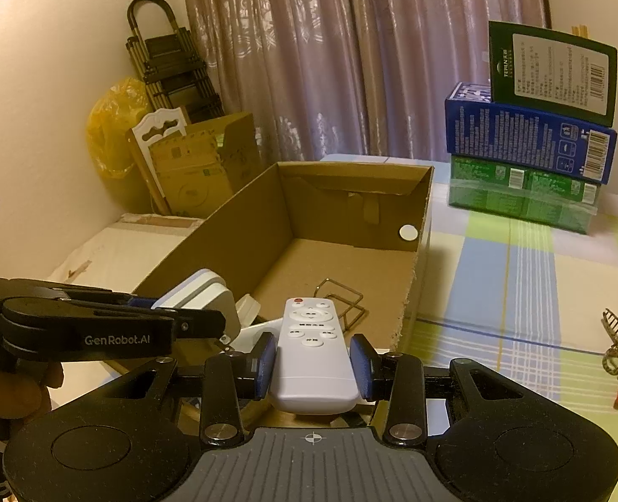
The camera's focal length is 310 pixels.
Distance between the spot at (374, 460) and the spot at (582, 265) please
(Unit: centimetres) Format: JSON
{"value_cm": 47.8}

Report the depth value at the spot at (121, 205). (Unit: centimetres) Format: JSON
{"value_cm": 148.3}

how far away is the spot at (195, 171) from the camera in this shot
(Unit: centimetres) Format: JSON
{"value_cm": 116.1}

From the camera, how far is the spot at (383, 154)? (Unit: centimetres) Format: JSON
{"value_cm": 147.8}

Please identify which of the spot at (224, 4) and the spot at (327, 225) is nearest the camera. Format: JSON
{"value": "spot at (327, 225)"}

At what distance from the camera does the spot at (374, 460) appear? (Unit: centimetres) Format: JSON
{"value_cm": 4.8}

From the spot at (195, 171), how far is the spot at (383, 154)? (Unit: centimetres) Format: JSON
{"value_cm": 88.5}

